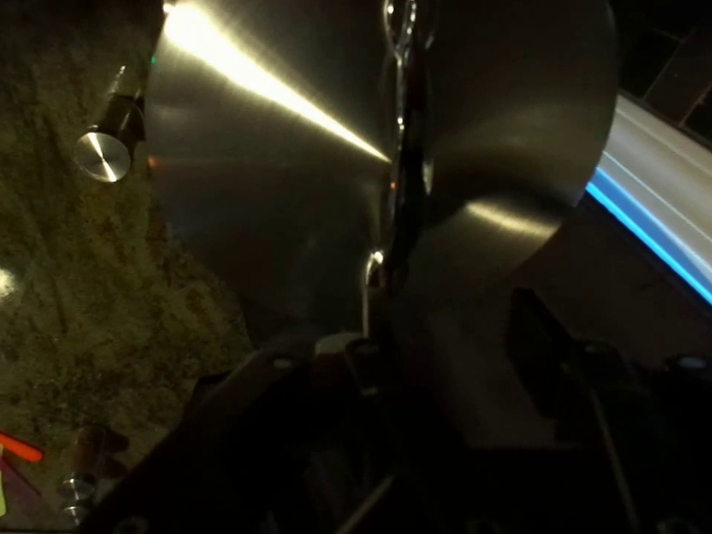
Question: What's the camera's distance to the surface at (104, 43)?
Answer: approx. 482 mm

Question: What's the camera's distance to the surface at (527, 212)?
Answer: approx. 243 mm

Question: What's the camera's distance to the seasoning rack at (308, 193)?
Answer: approx. 218 mm

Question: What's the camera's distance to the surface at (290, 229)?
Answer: approx. 229 mm

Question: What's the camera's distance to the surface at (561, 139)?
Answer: approx. 225 mm

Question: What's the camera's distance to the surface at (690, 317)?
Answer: approx. 337 mm

